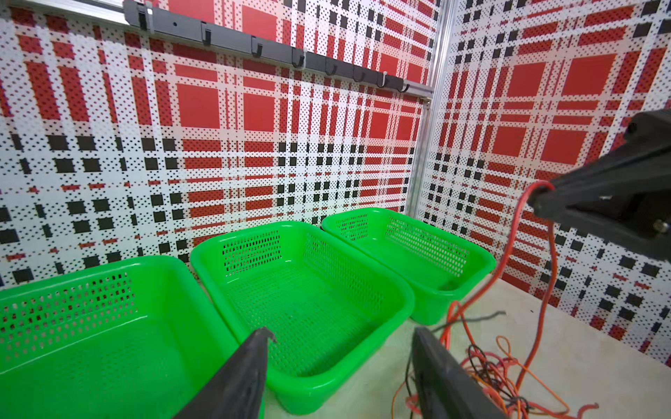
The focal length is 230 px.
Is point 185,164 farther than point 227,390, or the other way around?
point 185,164

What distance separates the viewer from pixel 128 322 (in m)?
0.390

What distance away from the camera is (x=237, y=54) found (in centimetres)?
44.8

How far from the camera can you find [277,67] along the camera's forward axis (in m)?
0.510

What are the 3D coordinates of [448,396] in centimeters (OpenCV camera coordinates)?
(3.0, 4.9, 6.5)

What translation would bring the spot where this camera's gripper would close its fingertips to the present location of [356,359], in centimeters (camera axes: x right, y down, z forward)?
(1.9, 11.0, 17.3)

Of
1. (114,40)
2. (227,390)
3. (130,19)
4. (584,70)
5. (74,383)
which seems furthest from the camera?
(584,70)

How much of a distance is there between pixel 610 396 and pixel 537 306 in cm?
19.3

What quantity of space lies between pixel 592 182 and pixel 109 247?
26.43 inches

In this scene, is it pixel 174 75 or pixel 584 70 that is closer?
pixel 174 75

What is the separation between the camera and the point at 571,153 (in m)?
0.545

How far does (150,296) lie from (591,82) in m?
0.958

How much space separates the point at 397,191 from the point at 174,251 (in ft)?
2.248

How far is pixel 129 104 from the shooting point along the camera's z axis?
1.306ft

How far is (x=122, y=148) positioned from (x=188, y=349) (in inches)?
13.31

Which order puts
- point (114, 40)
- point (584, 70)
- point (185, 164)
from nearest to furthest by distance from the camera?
point (114, 40)
point (185, 164)
point (584, 70)

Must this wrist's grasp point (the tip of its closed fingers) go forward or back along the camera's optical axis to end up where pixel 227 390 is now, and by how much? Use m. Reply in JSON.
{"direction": "back", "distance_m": 0.031}

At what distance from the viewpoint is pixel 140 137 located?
421 millimetres

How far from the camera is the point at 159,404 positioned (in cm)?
29.2

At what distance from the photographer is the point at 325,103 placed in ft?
1.977

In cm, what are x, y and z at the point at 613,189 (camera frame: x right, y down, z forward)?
(16.3, -1.0, 14.1)

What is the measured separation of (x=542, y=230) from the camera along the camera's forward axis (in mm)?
604

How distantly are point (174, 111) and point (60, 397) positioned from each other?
1.349ft

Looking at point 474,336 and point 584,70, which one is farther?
point 584,70

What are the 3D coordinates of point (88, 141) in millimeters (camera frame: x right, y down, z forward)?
(-412, -100, 385)

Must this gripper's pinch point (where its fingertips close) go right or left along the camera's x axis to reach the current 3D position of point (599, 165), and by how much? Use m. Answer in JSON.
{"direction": "right", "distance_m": 0.165}

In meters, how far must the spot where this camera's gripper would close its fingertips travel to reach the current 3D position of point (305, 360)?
0.320
